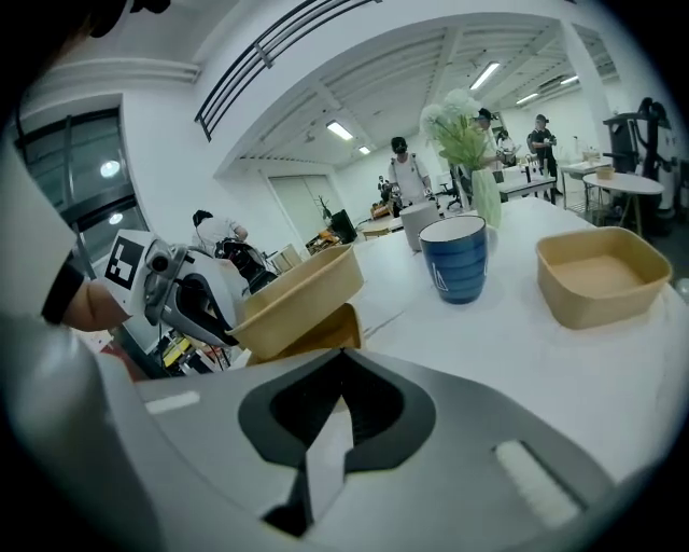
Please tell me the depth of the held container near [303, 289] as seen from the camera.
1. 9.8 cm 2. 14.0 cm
2.
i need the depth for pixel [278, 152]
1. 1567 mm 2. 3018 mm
2.
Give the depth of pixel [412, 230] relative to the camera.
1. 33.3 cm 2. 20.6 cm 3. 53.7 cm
1.
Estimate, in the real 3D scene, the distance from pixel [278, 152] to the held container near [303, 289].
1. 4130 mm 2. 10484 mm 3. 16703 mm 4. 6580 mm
1.
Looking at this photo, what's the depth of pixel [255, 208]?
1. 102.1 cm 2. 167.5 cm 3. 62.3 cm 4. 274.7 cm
4.
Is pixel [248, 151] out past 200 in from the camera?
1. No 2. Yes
1.
